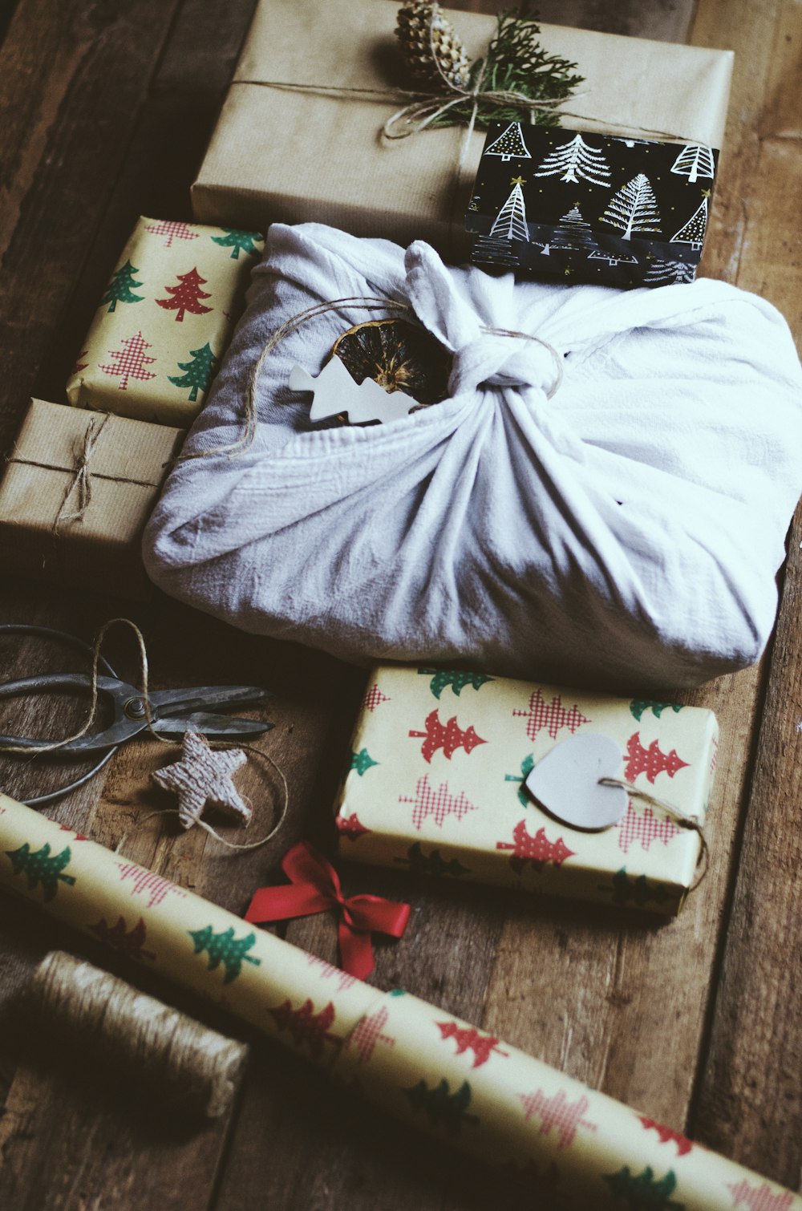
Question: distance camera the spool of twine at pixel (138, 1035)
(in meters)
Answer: It's 0.628 m away.

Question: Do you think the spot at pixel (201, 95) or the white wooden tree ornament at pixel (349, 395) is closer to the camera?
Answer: Going with the white wooden tree ornament at pixel (349, 395).

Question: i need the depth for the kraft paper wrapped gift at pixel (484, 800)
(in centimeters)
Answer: 65.7 cm or so.

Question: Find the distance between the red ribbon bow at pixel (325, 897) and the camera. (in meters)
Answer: 0.675 m or so.

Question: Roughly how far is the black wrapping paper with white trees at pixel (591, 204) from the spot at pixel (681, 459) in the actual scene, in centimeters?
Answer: Somewhere around 14.1 cm.

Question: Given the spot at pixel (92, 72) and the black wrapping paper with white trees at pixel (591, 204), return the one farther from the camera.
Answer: The spot at pixel (92, 72) is the more distant one.

